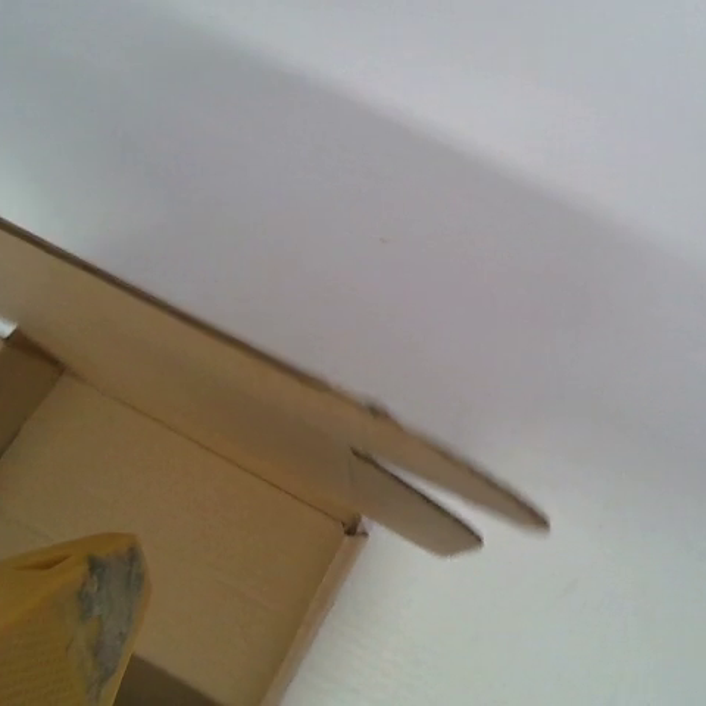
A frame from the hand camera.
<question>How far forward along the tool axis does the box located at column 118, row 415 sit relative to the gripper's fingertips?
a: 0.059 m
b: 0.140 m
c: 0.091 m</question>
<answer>b</answer>
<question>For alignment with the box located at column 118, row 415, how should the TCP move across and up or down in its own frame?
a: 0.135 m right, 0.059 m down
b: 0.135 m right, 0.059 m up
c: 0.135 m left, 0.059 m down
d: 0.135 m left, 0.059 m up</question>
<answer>c</answer>
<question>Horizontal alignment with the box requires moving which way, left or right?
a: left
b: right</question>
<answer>a</answer>
